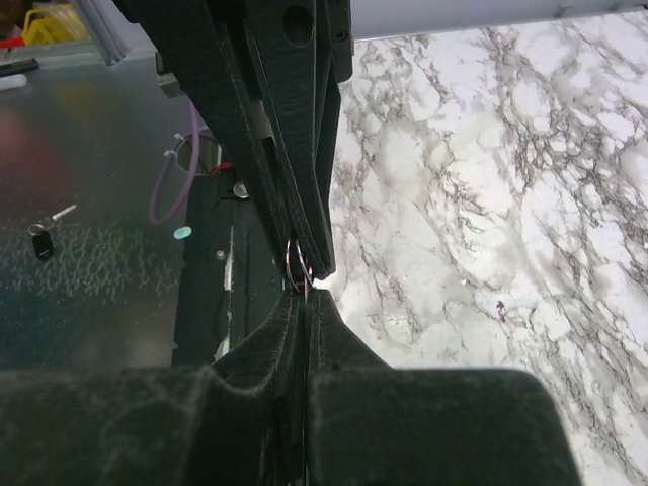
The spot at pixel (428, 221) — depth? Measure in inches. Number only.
19.6
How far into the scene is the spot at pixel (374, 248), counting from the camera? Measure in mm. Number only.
484
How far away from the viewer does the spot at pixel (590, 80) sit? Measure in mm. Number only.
611
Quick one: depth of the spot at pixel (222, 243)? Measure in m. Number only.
0.502
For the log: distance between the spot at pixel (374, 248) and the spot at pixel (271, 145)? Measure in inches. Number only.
14.6
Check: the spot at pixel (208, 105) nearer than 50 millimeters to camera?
no
